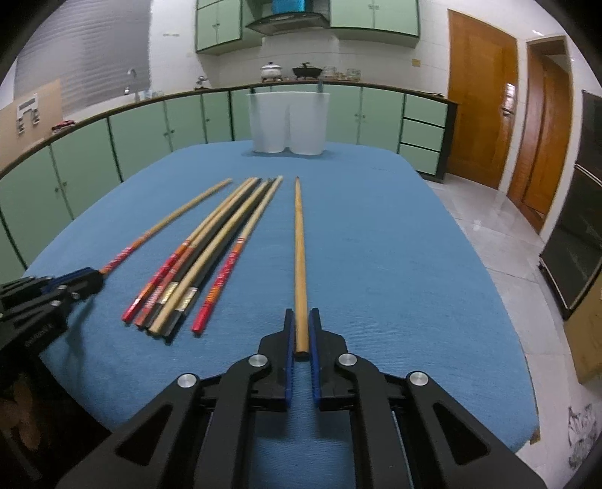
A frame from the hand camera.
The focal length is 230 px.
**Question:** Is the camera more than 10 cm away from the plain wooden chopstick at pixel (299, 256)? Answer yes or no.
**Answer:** yes

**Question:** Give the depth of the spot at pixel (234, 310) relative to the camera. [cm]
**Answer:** 14 cm

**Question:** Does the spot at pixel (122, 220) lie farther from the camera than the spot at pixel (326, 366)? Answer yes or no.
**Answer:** yes

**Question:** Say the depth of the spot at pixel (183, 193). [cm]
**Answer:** 28 cm

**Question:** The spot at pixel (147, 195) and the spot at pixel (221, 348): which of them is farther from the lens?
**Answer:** the spot at pixel (147, 195)

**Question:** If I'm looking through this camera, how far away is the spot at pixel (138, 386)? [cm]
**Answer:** 9 cm

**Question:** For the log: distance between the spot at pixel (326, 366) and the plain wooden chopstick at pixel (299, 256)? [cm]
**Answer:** 11 cm

